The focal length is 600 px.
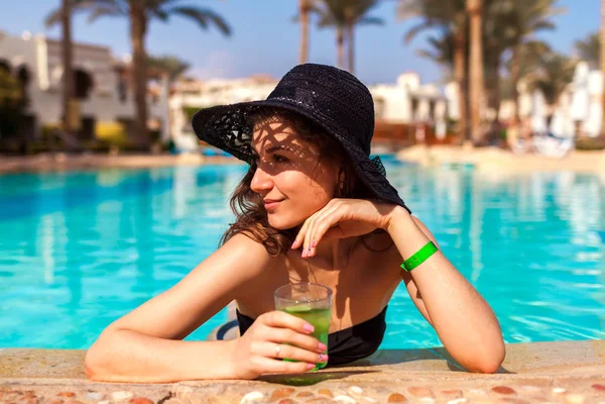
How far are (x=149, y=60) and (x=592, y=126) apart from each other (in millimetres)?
33504

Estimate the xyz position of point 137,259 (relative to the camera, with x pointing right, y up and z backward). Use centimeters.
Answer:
(-175, -61, -639)

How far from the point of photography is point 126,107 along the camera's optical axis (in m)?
32.2

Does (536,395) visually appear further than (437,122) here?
No

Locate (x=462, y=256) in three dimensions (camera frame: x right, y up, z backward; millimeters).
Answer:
(1702, -574, -6395)

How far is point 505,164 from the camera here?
1773 cm

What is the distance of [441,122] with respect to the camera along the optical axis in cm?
4428

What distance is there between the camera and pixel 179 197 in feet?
38.8

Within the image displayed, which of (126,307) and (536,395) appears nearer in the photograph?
(536,395)

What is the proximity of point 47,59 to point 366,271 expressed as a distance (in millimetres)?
30650

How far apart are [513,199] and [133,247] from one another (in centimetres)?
692

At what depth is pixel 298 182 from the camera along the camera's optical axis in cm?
172

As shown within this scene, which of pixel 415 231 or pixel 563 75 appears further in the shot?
pixel 563 75

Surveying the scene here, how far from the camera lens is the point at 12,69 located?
26766 millimetres

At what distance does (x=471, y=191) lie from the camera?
12.2 metres

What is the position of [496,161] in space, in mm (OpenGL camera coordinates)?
(5904, 1242, -18266)

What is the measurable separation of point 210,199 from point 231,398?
9.90 metres

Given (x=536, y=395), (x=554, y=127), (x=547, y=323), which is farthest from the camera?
(x=554, y=127)

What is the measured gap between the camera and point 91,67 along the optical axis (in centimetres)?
3108

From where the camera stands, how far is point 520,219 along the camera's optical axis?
28.2 ft

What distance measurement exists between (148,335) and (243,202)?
568 millimetres

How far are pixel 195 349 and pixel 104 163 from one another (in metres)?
19.4

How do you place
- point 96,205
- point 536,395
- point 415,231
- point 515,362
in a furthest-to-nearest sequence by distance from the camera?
1. point 96,205
2. point 515,362
3. point 415,231
4. point 536,395
